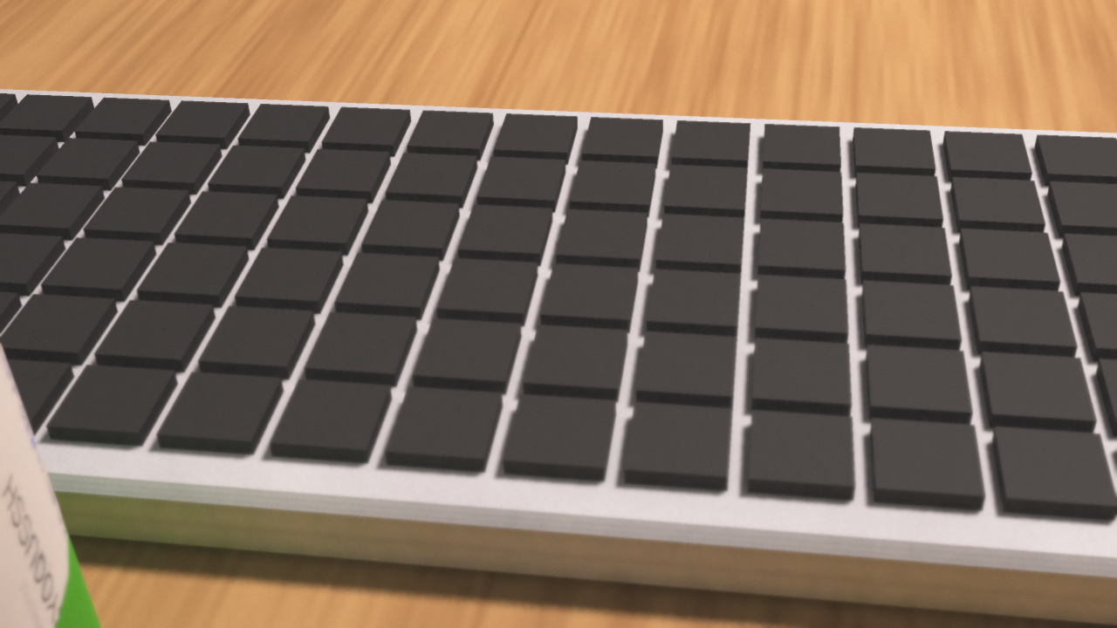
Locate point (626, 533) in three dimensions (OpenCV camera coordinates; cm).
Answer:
(1.0, 3.3, 20.3)

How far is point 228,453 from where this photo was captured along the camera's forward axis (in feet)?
0.716

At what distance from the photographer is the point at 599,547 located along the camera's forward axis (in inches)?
8.08

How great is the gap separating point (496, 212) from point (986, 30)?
169 mm

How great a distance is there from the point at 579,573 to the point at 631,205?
0.284ft

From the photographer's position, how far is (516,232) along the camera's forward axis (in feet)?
0.859

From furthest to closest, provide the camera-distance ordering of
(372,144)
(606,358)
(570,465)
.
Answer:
1. (372,144)
2. (606,358)
3. (570,465)

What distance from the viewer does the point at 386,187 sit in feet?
0.928

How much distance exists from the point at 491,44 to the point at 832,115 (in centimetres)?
9.7

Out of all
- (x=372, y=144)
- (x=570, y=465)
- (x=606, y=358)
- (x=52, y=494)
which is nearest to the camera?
(x=52, y=494)

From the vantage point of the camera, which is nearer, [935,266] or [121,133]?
[935,266]

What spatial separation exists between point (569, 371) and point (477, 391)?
0.016m

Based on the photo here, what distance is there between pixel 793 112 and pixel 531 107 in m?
0.065

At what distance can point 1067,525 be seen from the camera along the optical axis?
19.9 centimetres

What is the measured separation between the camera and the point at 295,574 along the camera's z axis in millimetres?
216

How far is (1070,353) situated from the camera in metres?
0.229

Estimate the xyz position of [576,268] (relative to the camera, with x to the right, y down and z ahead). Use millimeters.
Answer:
(3, -9, 251)

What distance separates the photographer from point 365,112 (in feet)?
0.995

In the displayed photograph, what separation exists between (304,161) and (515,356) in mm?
85

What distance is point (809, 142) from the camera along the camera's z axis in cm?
28.6

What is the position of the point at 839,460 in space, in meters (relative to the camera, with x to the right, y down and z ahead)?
(0.043, 0.023, 0.208)

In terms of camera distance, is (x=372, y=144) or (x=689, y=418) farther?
(x=372, y=144)

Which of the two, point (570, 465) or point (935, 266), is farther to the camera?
point (935, 266)
